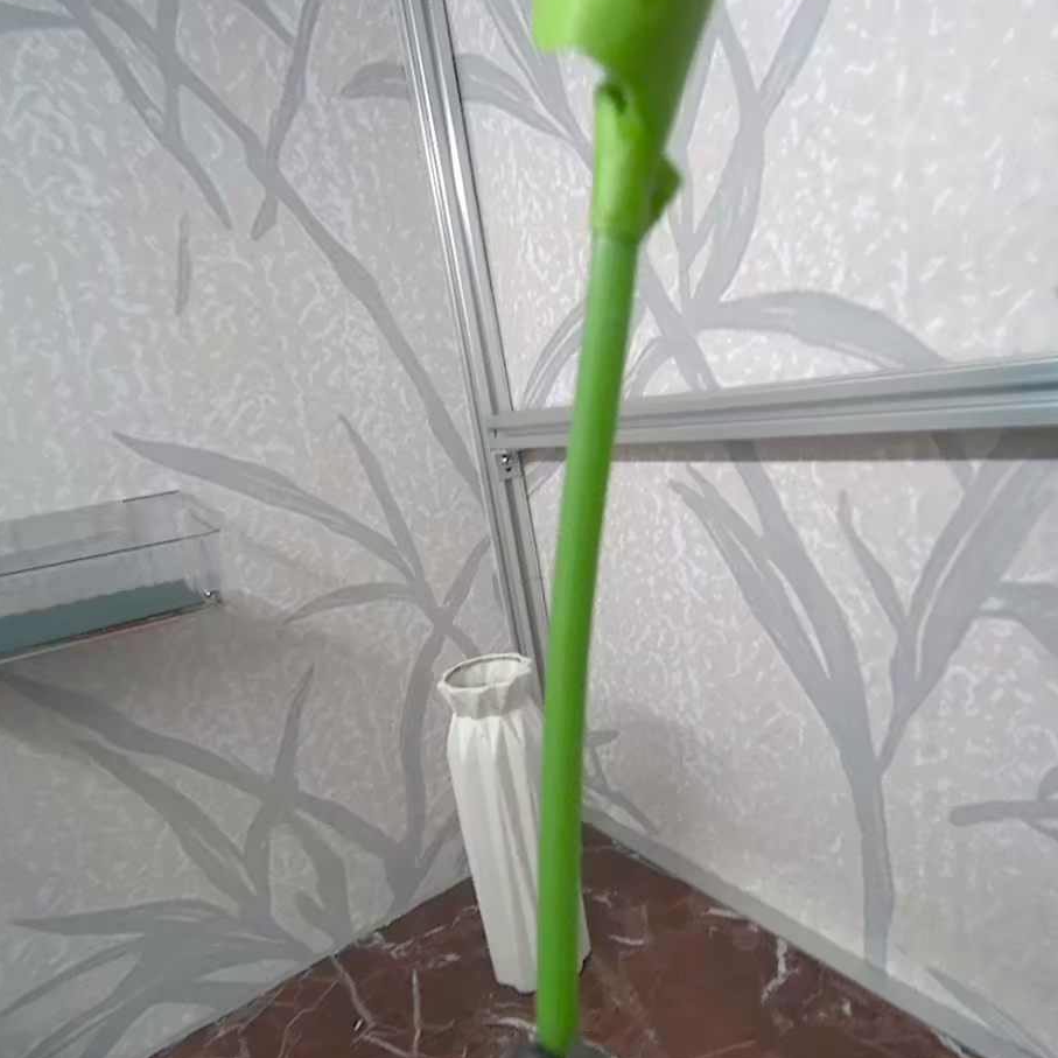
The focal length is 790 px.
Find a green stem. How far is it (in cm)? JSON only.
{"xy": [586, 476], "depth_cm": 7.9}
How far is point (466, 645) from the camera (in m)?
0.84
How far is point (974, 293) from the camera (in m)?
0.42
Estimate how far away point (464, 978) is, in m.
0.64
